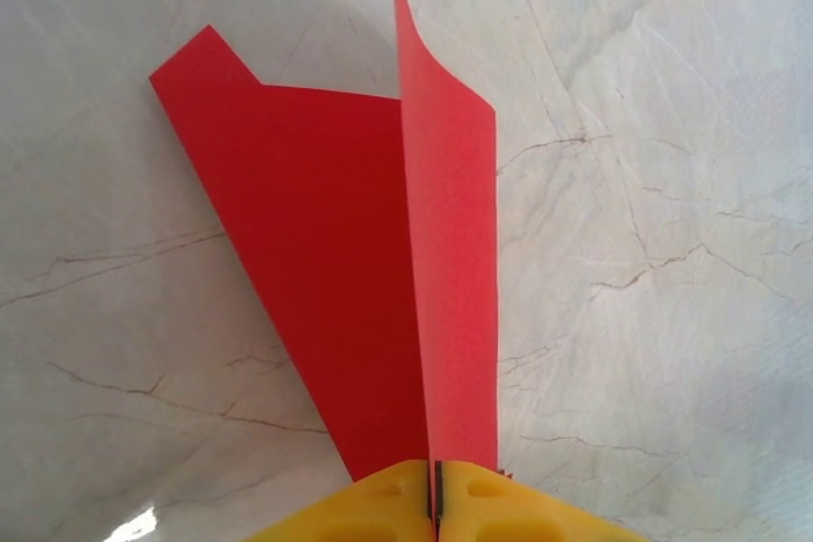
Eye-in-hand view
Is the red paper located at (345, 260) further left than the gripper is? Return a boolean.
True
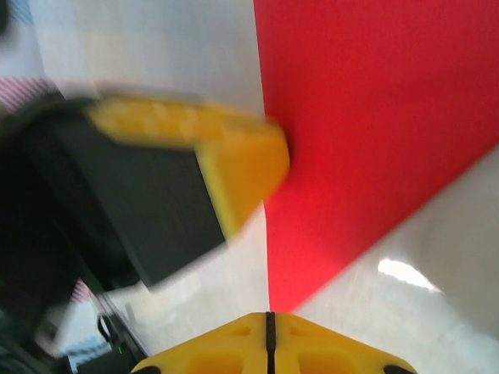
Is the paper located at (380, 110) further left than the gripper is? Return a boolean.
False
